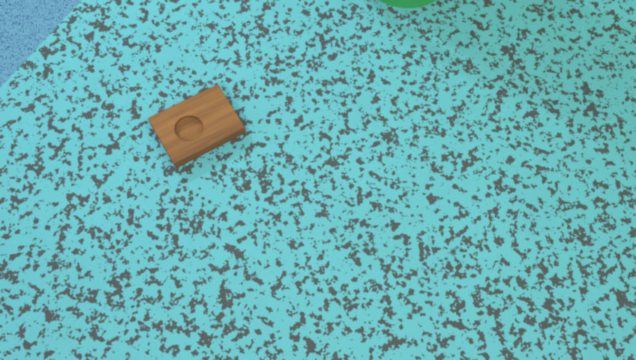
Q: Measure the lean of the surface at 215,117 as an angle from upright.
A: 90 deg.
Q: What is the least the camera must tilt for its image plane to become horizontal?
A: 22 deg.
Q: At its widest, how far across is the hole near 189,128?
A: 0.9 inches.
